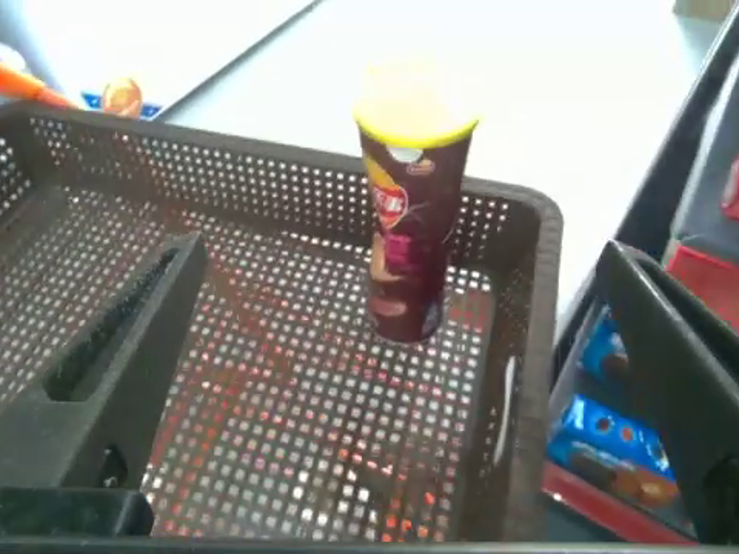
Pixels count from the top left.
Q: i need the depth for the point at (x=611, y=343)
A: 0.645 meters
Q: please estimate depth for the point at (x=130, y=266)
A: 0.469 meters
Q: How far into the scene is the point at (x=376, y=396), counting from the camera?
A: 0.387 meters
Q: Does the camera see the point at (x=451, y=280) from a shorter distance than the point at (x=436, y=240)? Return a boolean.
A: false
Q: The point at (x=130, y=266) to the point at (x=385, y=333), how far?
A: 0.254 meters
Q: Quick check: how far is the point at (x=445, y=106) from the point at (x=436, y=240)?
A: 0.083 meters
